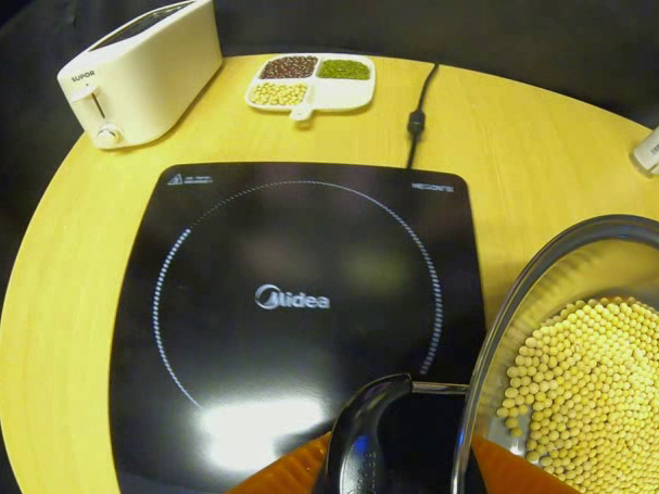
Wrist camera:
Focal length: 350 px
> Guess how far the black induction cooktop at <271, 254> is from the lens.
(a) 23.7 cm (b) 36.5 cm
a
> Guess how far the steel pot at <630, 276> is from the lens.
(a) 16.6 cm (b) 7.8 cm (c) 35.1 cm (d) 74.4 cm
a
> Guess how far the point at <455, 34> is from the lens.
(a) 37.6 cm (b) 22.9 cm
a
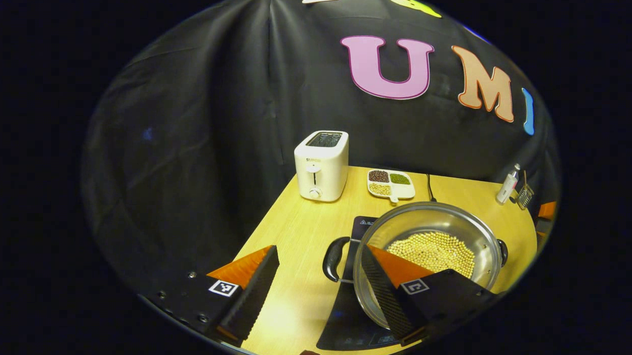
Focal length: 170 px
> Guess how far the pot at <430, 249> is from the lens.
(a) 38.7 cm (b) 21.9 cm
b
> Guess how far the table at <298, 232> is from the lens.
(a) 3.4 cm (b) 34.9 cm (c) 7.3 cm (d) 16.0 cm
b
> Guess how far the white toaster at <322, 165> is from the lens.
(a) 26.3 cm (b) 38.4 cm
b
